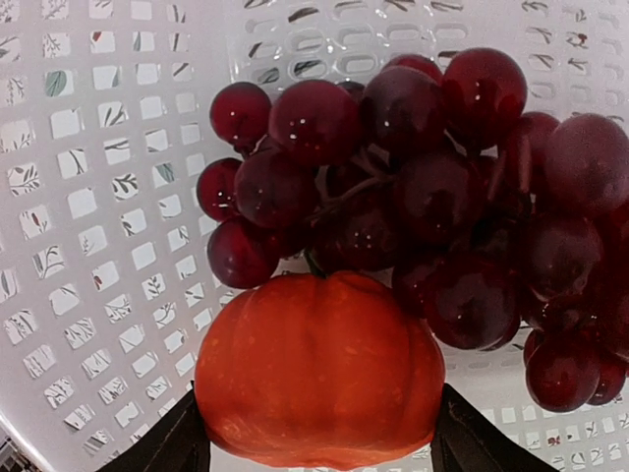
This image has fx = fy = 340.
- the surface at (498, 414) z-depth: 0.121 metres.
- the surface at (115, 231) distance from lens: 0.080 metres.
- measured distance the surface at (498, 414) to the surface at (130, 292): 0.155 metres.
